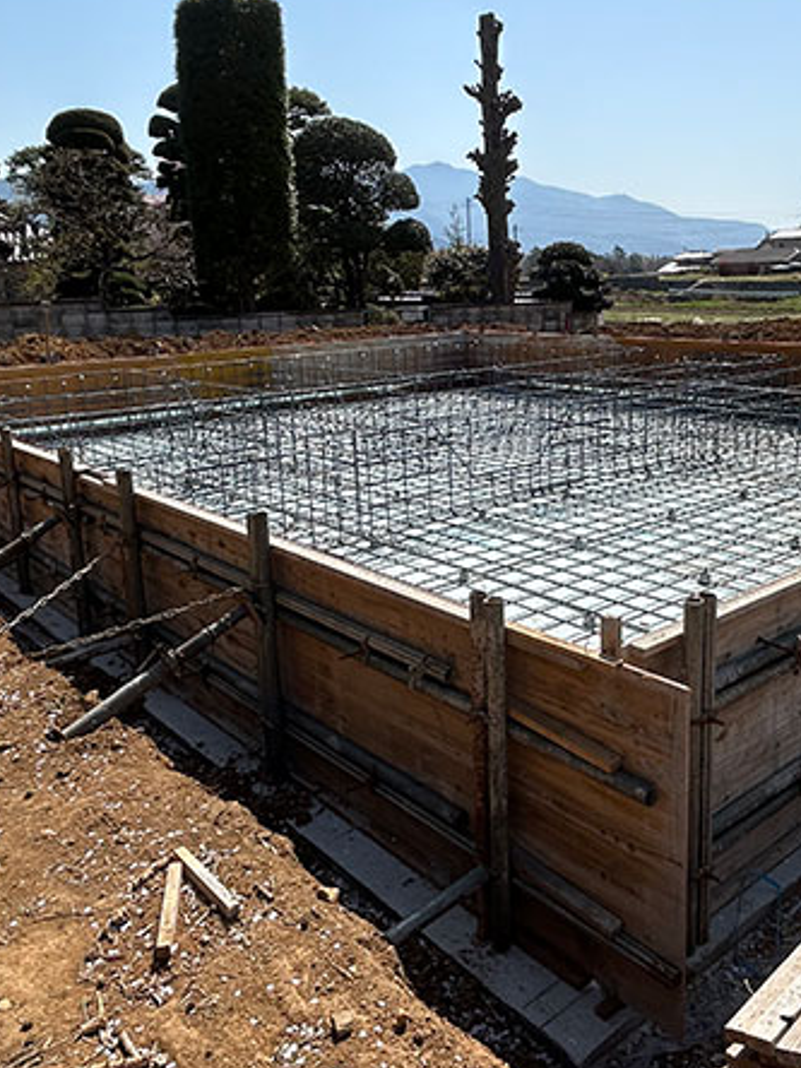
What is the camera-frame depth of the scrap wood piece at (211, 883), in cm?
373.4
